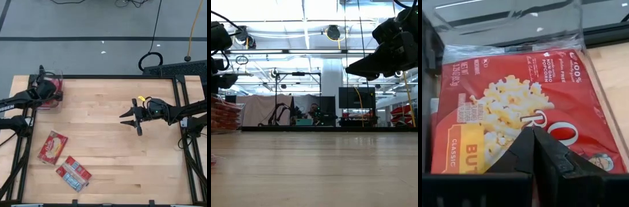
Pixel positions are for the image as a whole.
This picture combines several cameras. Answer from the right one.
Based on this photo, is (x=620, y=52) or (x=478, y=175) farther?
(x=620, y=52)

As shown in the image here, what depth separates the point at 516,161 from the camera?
65mm

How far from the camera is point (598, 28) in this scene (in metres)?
0.247

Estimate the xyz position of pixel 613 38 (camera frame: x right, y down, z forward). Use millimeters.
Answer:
(112, -83, 245)

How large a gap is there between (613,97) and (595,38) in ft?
0.268

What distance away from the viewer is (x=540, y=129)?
100 millimetres

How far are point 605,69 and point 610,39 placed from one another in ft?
0.149

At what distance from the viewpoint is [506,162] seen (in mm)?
64

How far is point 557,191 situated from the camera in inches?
2.46

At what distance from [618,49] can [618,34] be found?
0.78 inches

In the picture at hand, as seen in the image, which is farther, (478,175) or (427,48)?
(427,48)

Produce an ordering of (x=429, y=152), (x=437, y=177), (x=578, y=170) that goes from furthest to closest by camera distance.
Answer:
(x=429, y=152) → (x=578, y=170) → (x=437, y=177)

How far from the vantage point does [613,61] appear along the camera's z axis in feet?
0.769

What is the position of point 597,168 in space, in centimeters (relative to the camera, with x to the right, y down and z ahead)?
(2.3, 2.1, 6.2)

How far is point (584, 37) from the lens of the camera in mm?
247

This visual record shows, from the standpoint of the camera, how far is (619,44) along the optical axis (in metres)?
0.245

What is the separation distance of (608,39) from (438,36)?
0.745 feet
